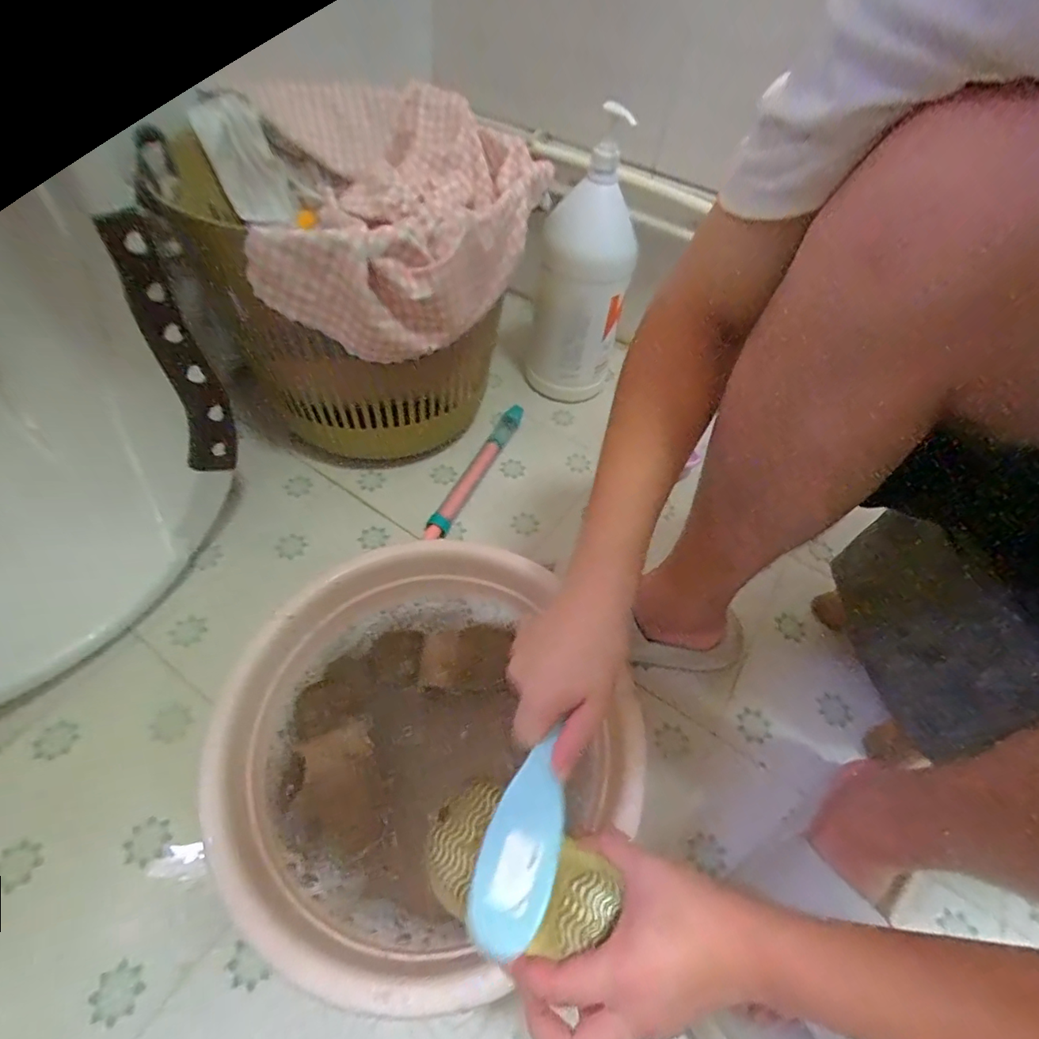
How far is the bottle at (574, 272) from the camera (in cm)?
77.8
